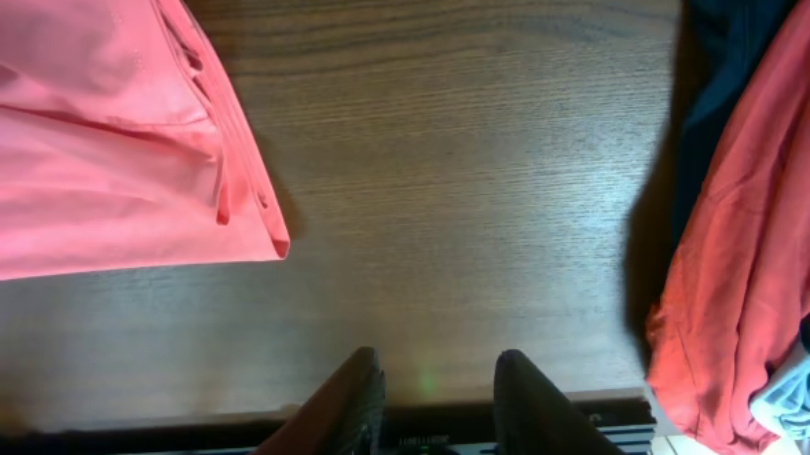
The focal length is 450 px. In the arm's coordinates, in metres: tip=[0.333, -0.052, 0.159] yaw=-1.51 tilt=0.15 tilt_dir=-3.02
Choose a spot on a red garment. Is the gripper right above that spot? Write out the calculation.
Red garment: at (780, 230)
Where the gripper would land: (435, 98)
Offset right in the picture ≈ 0.178 m
Offset up in the picture ≈ -0.054 m
Picture right, in the arm's axes = (cos(yaw), sin(yaw)) = (cos(-1.51), sin(-1.51)) = (0.061, -0.998)
Picture up, in the arm's axes = (-sin(yaw), cos(yaw)) = (0.998, 0.061)
Move = offset right × picture right + offset up × picture up = 0.178 × (0.061, -0.998) + (-0.054) × (0.998, 0.061) = (-0.043, -0.181) m
New position = tip + move = (0.333, -0.052) + (-0.043, -0.181) = (0.290, -0.233) m
Distance to move = √((-0.043)² + (-0.181)²) = 0.186 m
Lined up (within 0.02 m)? 0.186 ≥ 0.02, so no
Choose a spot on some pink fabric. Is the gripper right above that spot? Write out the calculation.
Pink fabric: at (135, 189)
Where the gripper would land: (435, 98)
Offset right in the picture ≈ -0.183 m
Offset up in the picture ≈ -0.057 m
Picture right, in the arm's axes = (cos(yaw), sin(yaw)) = (cos(-1.51), sin(-1.51)) = (0.061, -0.998)
Picture up, in the arm's axes = (-sin(yaw), cos(yaw)) = (0.998, 0.061)
Move = offset right × picture right + offset up × picture up = -0.183 × (0.061, -0.998) + (-0.057) × (0.998, 0.061) = (-0.068, 0.179) m
New position = tip + move = (0.333, -0.052) + (-0.068, 0.179) = (0.265, 0.127) m
Distance to move = √((-0.068)² + 0.179²) = 0.191 m
Lined up (within 0.02 m)? 0.191 ≥ 0.02, so no
